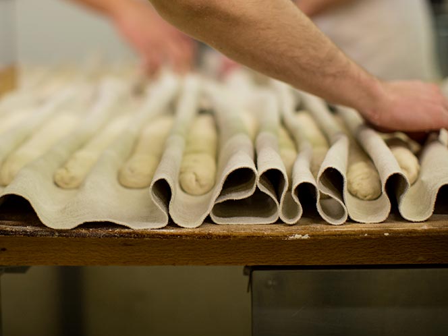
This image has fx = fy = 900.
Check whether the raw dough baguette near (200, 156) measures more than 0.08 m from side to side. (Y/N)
N
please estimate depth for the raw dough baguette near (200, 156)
It's about 1.24 m away.
